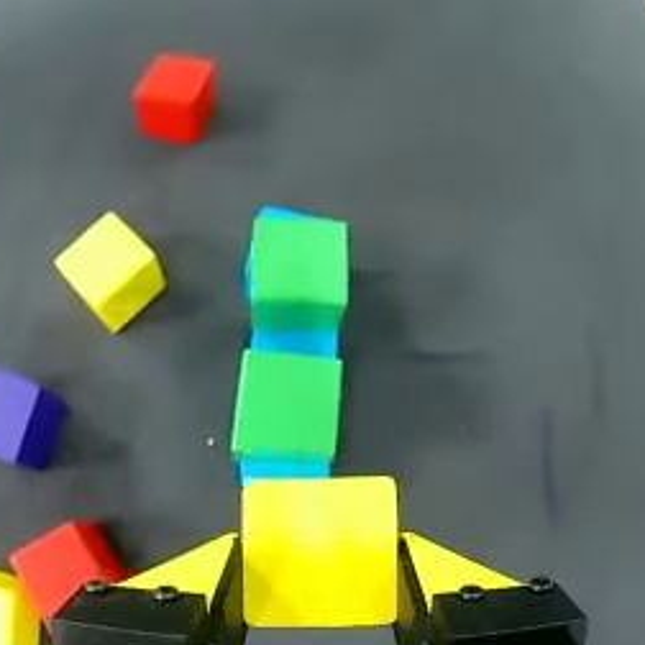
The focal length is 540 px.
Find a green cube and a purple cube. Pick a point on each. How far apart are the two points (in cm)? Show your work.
Green cube: pixel (285, 415), depth ≈ 15.3 cm
Purple cube: pixel (11, 415), depth ≈ 16.6 cm
Difference across the image ≈ 10.1 cm
Depth difference = 16.6 - 15.3 = 1.3 cm
Straight-line distance = √(difference across the image² + depth difference²) = √(10.1² + 1.3²) = 10.2 cm
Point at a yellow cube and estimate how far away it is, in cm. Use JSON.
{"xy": [113, 272], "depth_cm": 18.9}
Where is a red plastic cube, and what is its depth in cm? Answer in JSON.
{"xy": [177, 88], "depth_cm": 22.1}
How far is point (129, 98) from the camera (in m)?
0.251
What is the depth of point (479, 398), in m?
0.225
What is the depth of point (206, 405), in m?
0.208
